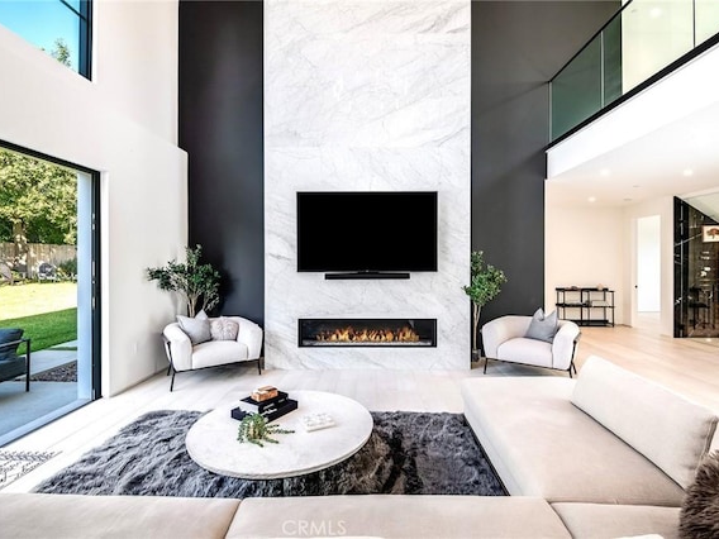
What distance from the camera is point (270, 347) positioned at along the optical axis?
4.91 metres

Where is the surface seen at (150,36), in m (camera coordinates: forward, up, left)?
(4.70, 2.91, 2.60)

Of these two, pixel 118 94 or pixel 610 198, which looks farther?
pixel 610 198

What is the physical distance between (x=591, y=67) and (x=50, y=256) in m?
6.31

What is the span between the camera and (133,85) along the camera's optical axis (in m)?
4.39

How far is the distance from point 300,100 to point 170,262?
2676 millimetres

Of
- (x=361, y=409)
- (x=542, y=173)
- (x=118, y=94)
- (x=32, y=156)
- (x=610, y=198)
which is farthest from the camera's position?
(x=610, y=198)

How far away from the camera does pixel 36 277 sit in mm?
3220

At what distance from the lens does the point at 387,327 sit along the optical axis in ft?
16.3

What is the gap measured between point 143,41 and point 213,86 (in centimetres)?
94

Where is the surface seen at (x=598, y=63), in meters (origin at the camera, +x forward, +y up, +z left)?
(4.55, 2.56, -2.98)

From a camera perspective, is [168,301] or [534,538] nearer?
[534,538]

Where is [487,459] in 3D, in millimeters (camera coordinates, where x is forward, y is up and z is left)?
(2309, -1197, -809)

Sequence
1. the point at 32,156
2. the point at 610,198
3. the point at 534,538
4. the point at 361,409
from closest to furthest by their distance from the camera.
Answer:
the point at 534,538 < the point at 361,409 < the point at 32,156 < the point at 610,198

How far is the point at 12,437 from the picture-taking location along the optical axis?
9.53ft

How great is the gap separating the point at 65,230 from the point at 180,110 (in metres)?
2.63

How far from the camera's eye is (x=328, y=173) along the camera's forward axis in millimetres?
4862

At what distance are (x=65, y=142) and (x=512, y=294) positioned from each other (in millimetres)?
5250

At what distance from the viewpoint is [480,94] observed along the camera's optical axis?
17.0 feet

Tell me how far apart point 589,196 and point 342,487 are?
22.3 feet

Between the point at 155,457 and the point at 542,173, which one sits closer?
the point at 155,457

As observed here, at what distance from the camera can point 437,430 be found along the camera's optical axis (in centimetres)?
288

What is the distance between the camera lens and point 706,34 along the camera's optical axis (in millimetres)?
2947
